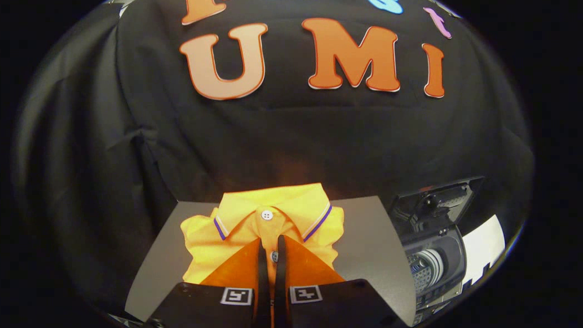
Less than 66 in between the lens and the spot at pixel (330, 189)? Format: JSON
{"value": true}
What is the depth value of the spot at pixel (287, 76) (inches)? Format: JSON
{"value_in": 21.4}
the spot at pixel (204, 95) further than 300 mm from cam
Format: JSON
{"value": true}
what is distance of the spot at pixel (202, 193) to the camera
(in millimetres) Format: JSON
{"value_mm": 837}
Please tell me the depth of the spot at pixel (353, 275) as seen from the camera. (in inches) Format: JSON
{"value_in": 7.4}
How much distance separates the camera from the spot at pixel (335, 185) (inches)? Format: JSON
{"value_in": 32.2}
